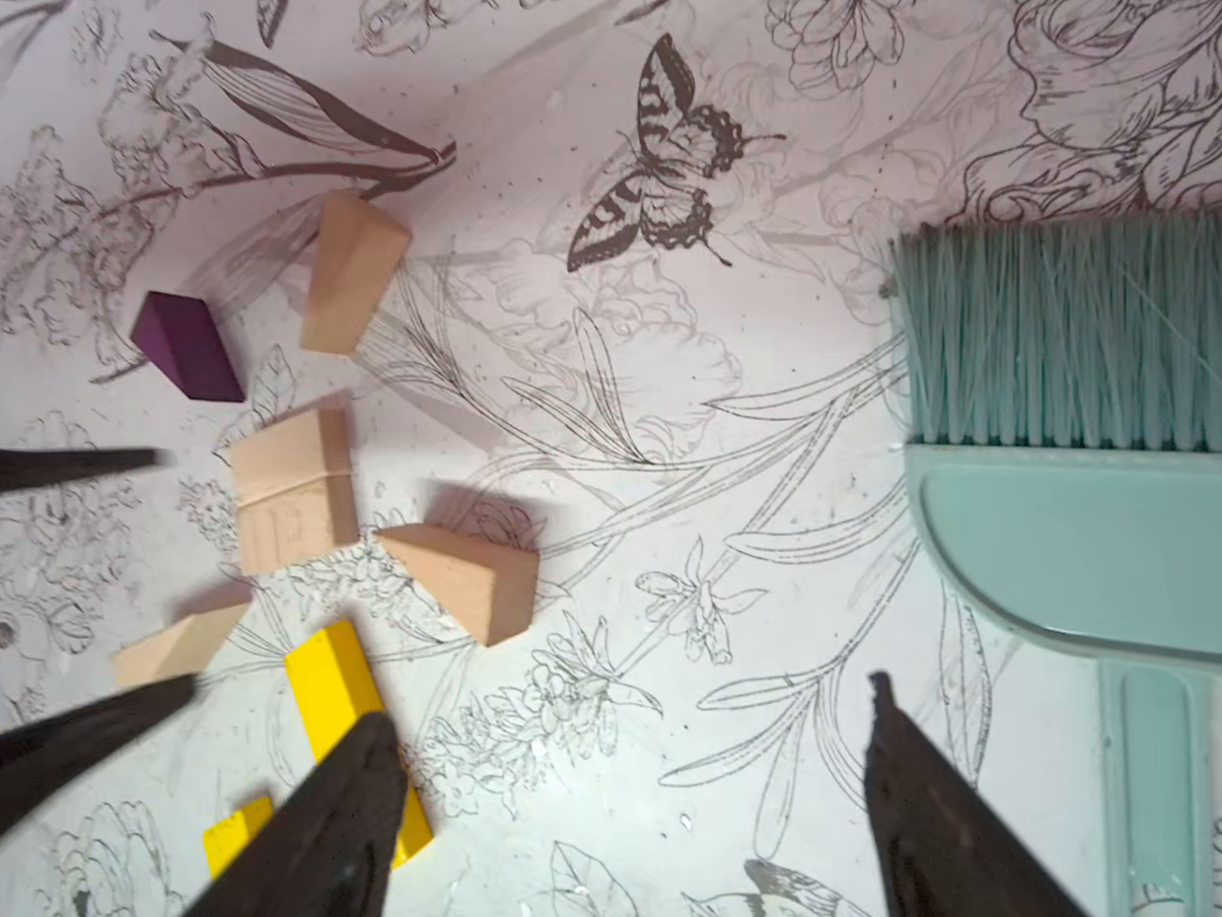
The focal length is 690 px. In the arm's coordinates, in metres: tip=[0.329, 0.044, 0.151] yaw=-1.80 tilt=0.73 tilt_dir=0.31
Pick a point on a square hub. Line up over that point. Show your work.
Square hub: at (291, 504)
Where the gripper would land: (816, 592)
Offset right in the image ≈ -0.225 m
Offset up in the image ≈ 0.021 m
Image right, in the arm's axes = (cos(yaw), sin(yaw)) = (cos(-1.80), sin(-1.80)) = (-0.227, -0.974)
Image up, in the arm's axes = (-sin(yaw), cos(yaw)) = (0.974, -0.227)
Move = offset right × image right + offset up × image up = -0.225 × (-0.227, -0.974) + 0.021 × (0.974, -0.227) = (0.072, 0.214) m
Target = tip + move = (0.329, 0.044) + (0.072, 0.214) = (0.401, 0.258) m
Length of the move = √(0.072² + 0.214²) = 0.226 m
Lined up before the move (within 0.02 m)? 0.226 ≥ 0.02, so no
